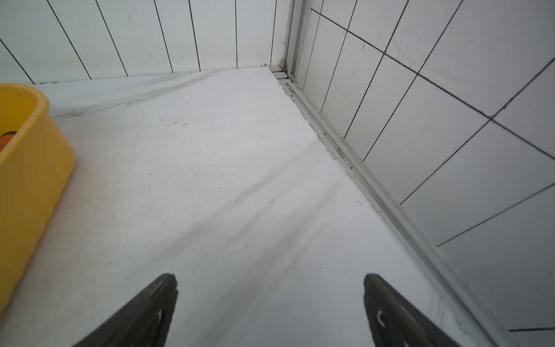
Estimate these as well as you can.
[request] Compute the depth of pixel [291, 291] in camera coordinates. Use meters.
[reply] 0.157 meters.
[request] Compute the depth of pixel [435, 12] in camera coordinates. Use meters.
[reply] 0.213 meters.
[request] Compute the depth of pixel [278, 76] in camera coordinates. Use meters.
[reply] 0.428 meters.
